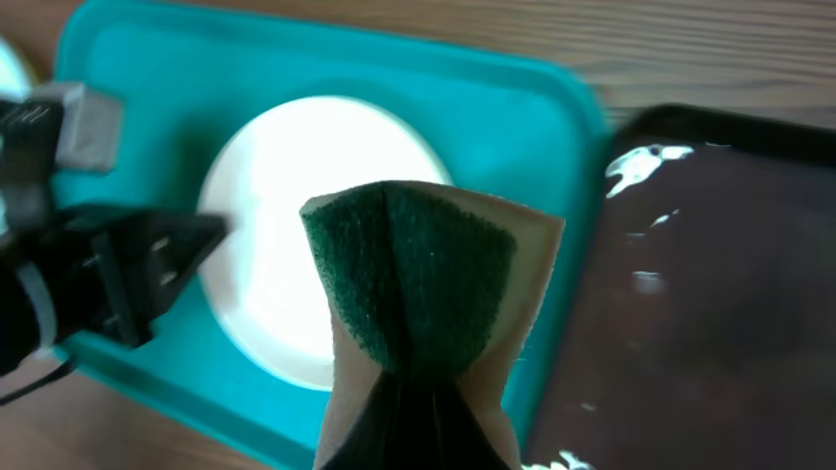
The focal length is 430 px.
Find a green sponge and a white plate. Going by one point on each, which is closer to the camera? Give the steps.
Green sponge: pixel (413, 256), depth ≈ 8.3 cm
White plate: pixel (327, 144), depth ≈ 28.3 cm
Compare the depths: 8.3 < 28.3
Closer to the camera: green sponge
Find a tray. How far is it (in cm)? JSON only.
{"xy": [201, 65], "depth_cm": 31.0}
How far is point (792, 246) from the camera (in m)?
0.21
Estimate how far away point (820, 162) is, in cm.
20.6
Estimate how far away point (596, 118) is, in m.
0.23
